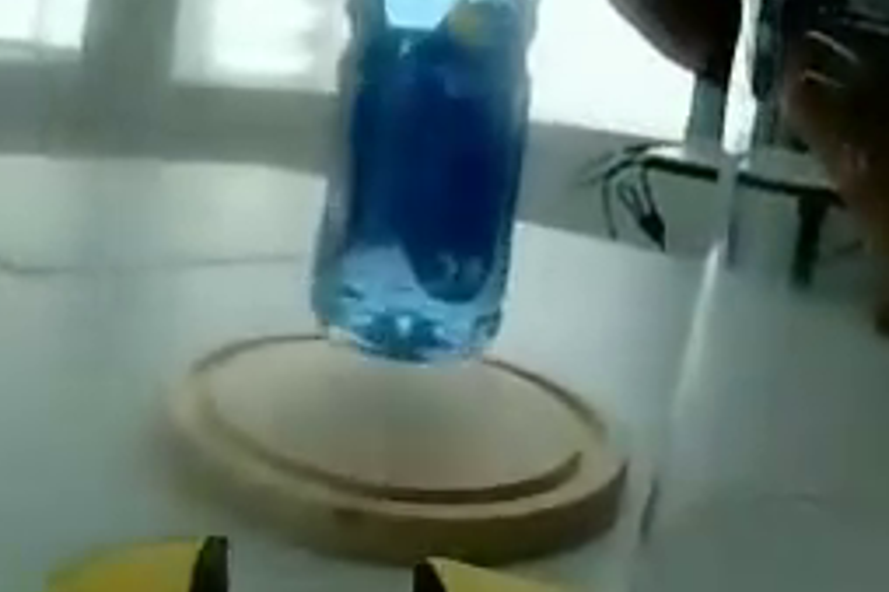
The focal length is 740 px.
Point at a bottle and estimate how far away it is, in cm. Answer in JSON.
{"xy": [442, 1], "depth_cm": 23.9}
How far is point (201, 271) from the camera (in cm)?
53.2
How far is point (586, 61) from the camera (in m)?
1.372
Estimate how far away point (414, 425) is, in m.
0.258
